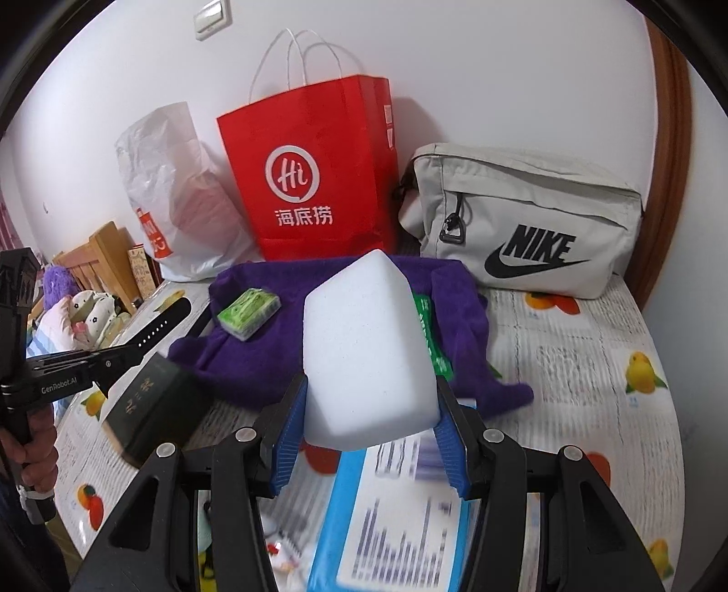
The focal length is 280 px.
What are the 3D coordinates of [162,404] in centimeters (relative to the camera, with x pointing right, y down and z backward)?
(-19.9, 9.1, -20.4)

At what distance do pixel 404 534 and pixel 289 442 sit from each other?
0.348 ft

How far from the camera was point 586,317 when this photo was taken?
289mm

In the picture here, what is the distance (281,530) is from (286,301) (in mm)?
286

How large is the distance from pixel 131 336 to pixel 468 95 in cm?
69.3

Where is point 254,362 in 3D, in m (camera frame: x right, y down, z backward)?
(-0.135, 0.062, -0.304)

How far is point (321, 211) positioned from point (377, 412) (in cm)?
33.0

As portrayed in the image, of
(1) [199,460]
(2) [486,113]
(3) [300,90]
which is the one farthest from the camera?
(2) [486,113]

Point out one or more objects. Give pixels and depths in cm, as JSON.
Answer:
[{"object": "white sponge block", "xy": [369, 351], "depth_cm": 10.3}, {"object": "towel", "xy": [282, 346], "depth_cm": 31.6}, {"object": "strap", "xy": [159, 333], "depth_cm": 21.2}, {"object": "grey Nike pouch", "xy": [528, 223], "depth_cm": 27.9}, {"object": "dark green box", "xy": [150, 410], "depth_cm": 19.4}]

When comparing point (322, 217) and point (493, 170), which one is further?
point (322, 217)

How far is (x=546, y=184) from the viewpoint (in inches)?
10.37

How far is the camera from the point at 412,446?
162 millimetres

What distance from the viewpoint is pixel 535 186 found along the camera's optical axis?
268 millimetres

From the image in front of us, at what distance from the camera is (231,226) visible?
1.388 ft

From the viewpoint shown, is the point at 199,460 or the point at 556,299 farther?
the point at 556,299

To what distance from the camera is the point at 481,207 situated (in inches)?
11.69

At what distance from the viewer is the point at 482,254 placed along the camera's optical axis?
0.320 metres

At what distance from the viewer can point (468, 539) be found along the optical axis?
0.116 m
